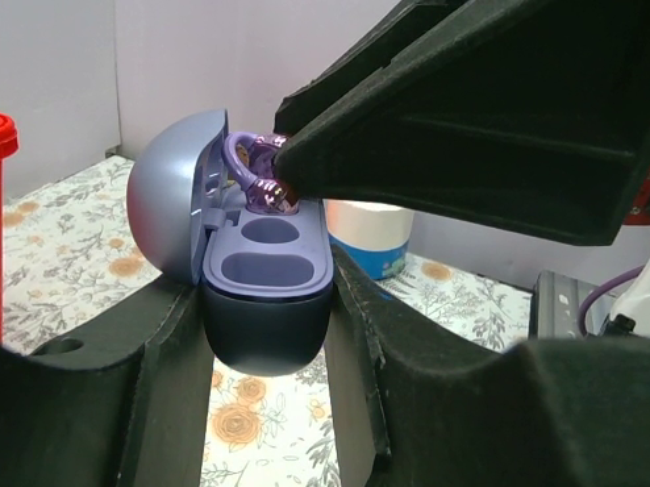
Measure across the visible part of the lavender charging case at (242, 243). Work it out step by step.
Real size ≈ 5.5 cm
Endpoints: (164, 132), (318, 350)
Size in the image = sqrt((318 - 164)^2 + (350 - 132)^2) = 267 px
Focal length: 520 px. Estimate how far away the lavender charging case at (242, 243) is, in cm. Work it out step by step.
Distance from the camera = focal length * real size / size in the image = 520 * 5.5 / 267 = 10.7 cm
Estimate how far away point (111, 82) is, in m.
0.914
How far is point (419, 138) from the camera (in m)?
0.119
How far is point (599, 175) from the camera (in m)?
0.112
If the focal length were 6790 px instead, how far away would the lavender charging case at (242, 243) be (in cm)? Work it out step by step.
Distance from the camera = focal length * real size / size in the image = 6790 * 5.5 / 267 = 139.9 cm
